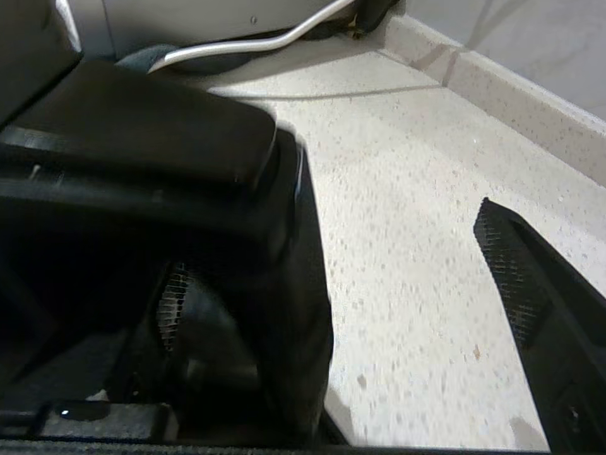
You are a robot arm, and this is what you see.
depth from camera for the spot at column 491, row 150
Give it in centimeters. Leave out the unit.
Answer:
41.2
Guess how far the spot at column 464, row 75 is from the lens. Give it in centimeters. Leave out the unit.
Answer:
47.2
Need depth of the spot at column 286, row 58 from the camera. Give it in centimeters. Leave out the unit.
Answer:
50.7
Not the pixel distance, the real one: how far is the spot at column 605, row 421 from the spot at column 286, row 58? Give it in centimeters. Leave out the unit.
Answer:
50.7
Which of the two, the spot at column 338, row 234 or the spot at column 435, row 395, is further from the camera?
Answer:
spot at column 338, row 234
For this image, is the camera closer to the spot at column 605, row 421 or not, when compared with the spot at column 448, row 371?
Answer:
yep
